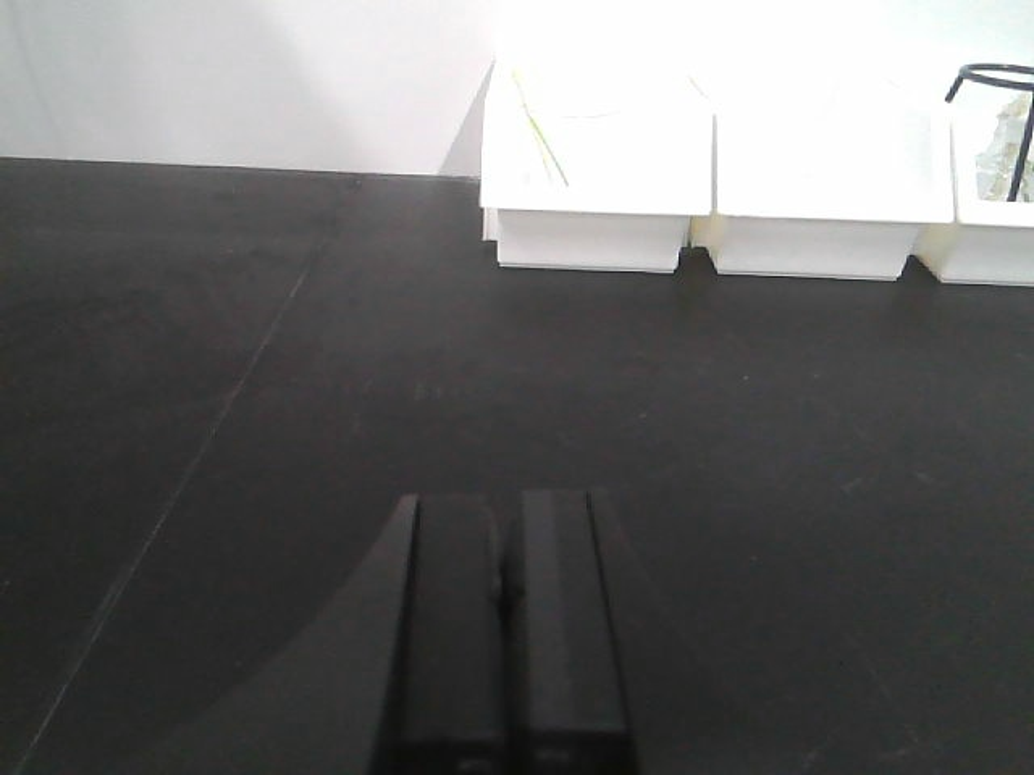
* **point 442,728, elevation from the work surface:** 17.5 cm
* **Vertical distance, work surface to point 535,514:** 17.0 cm
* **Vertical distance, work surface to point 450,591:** 17.1 cm
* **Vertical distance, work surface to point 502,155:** 8.2 cm
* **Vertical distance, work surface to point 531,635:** 17.5 cm
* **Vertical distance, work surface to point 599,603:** 17.3 cm
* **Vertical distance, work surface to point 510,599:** 17.1 cm
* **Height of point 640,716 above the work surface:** 17.8 cm
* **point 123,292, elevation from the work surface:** 0.0 cm
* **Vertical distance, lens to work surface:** 24.1 cm
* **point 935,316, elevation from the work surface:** 0.0 cm
